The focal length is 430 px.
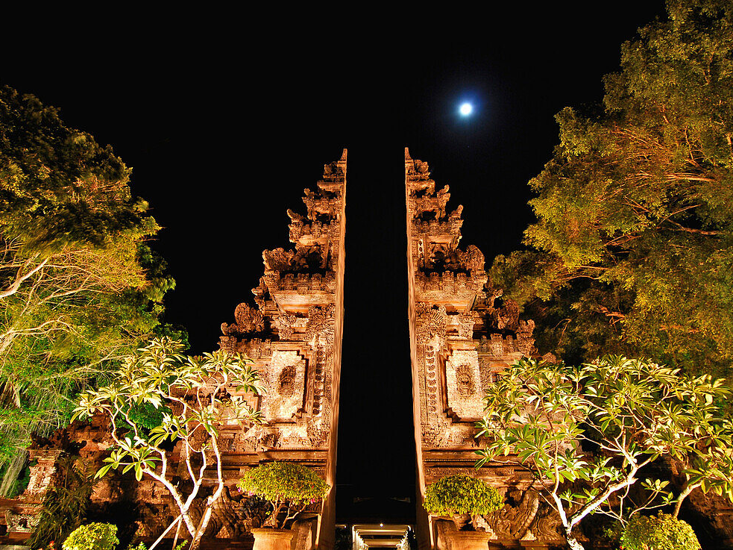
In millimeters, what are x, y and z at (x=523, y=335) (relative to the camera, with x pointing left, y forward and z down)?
(-3169, 8512, 1215)

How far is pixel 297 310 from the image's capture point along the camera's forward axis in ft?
30.1

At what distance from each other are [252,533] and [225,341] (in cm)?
349

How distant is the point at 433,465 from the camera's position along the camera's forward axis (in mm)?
7270

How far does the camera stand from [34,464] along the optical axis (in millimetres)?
7414

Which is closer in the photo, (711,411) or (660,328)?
(711,411)

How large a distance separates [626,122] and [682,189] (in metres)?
2.04

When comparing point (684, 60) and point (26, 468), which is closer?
point (684, 60)

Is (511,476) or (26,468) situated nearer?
(511,476)

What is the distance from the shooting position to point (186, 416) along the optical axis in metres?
6.65

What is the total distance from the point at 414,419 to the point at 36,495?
705cm

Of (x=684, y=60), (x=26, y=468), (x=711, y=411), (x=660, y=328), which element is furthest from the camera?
(x=26, y=468)

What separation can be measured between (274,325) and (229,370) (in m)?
3.11

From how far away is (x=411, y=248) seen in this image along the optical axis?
388 inches

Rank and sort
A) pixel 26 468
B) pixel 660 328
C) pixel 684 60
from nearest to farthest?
pixel 684 60
pixel 660 328
pixel 26 468

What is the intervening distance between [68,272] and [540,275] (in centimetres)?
1122

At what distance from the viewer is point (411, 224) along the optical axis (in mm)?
10119

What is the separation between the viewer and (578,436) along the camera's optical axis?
5.94 metres

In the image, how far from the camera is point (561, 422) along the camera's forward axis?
660cm

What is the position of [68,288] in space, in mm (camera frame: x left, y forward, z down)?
(6384, 9197, 288)

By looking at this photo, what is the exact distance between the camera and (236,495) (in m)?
7.08

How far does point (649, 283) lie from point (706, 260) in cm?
106

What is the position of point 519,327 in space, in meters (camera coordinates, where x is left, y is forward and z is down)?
(-3.14, 8.69, 1.09)
